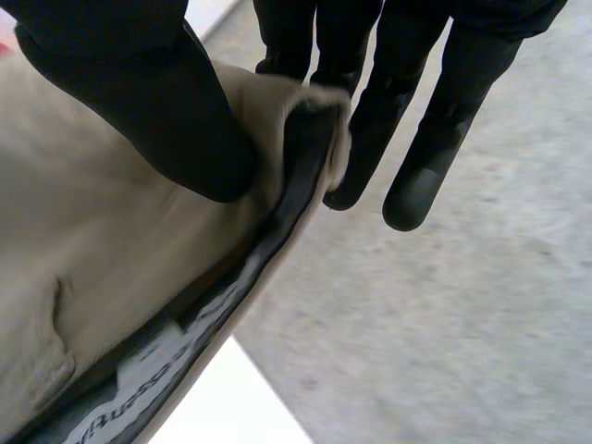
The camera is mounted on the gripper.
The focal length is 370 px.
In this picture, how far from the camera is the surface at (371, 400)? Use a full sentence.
The camera's distance to the surface at (371, 400) comes out to 696 mm.

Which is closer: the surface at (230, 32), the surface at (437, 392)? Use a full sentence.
Of the surface at (437, 392) and the surface at (230, 32), the one nearer the lens is the surface at (437, 392).

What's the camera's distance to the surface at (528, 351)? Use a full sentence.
Along the camera's viewing axis, the surface at (528, 351) is 628 mm out.

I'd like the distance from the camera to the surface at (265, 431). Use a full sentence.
The surface at (265, 431) appears at a camera distance of 625 mm.

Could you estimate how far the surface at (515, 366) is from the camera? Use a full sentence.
From where the picture was taken, the surface at (515, 366) is about 630 mm away.

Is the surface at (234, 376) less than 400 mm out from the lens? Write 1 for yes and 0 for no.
0

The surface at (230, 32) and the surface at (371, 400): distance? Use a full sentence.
A straight line from the surface at (230, 32) to the surface at (371, 400) would be 893 mm long.

